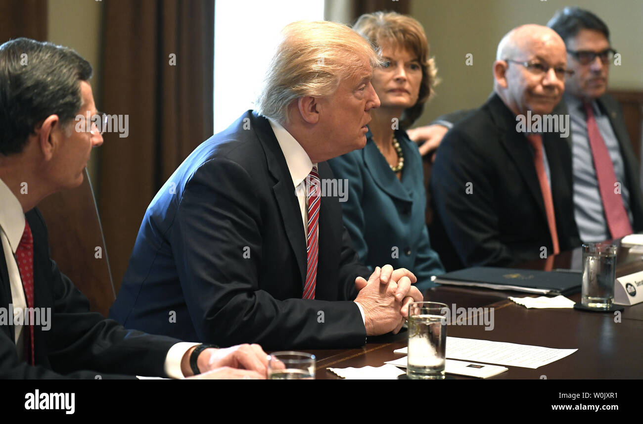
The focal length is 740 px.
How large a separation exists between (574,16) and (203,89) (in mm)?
2420

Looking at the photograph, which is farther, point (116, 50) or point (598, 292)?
point (116, 50)

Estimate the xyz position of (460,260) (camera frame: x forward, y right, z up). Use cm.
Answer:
(342, 64, -22)

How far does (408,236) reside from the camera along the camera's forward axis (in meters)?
2.94

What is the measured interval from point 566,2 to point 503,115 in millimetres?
2460

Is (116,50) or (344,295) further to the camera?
(116,50)

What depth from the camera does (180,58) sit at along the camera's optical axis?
3396 mm

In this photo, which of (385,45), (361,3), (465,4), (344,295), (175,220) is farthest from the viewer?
(465,4)

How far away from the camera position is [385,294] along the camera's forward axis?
1818mm

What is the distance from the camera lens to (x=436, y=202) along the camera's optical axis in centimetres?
345

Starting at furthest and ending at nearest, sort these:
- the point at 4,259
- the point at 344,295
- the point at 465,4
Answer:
the point at 465,4
the point at 344,295
the point at 4,259

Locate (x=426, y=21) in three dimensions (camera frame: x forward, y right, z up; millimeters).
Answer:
(5859, 834, 1515)

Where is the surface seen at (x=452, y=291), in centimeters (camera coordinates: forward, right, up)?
(229, 41, -25)

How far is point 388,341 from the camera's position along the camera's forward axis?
1.71 meters

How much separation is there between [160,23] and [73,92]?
76.1 inches

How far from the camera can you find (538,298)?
2.14 m

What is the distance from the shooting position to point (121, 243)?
332 cm

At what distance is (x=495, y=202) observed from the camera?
341cm

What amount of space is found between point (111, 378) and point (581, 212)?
11.5 ft

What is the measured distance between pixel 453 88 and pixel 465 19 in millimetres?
551

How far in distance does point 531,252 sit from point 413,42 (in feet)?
3.60

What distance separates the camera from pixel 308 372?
1235 mm

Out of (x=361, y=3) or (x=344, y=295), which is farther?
(x=361, y=3)
